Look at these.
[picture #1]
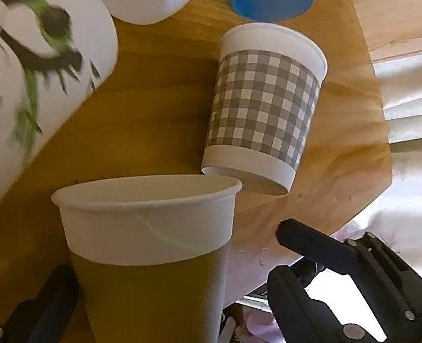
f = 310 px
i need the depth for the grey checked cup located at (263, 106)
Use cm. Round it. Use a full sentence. The range from the camera to the grey checked cup located at (263, 106) is 15 cm.
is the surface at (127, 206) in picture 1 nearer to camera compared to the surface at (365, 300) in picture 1 Yes.
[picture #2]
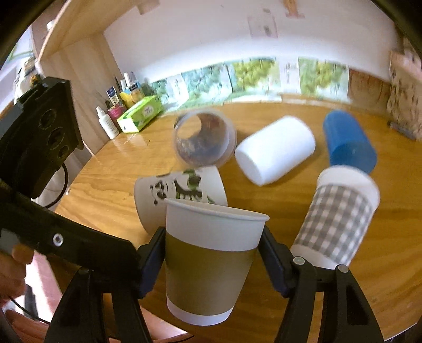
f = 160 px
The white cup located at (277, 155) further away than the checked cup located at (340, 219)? Yes.
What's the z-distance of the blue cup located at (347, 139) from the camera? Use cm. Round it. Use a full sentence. Measured from the camera, the blue cup located at (347, 139) is 13 cm away.
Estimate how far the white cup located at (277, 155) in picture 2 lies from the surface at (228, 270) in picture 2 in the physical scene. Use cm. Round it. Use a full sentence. Going straight from the surface at (228, 270) in picture 2 to the white cup located at (277, 155) in picture 2 covers 13 cm.
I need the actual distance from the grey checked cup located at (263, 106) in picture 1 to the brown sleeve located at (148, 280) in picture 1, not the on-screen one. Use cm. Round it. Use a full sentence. The straight-line distance between the grey checked cup located at (263, 106) in picture 1 and the brown sleeve located at (148, 280) in picture 1 is 10 cm.
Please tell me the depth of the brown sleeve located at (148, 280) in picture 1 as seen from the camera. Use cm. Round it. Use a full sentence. The brown sleeve located at (148, 280) in picture 1 lies at roughly 9 cm from the camera.
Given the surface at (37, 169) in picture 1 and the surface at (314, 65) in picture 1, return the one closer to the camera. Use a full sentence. Of the surface at (314, 65) in picture 1 and the surface at (37, 169) in picture 1, the one nearer the lens is the surface at (37, 169) in picture 1.
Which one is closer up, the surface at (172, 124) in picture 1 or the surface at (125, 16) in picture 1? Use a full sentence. Comparing how far the surface at (172, 124) in picture 1 and the surface at (125, 16) in picture 1 are from the camera, the nearer is the surface at (125, 16) in picture 1.
